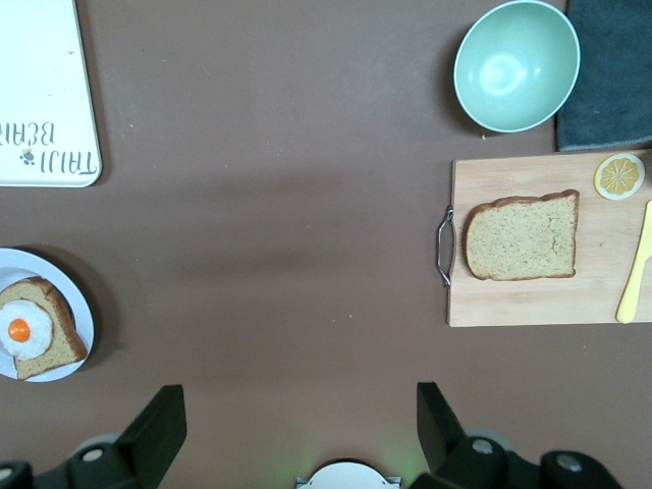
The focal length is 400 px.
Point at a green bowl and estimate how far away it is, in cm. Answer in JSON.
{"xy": [517, 66], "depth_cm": 46.3}
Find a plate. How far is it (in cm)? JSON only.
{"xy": [79, 324], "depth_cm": 57.9}
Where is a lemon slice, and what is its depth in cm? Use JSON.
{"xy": [619, 175], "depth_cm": 48.9}
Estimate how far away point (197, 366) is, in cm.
62.4
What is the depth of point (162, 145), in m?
0.525
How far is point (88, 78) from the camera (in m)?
0.504
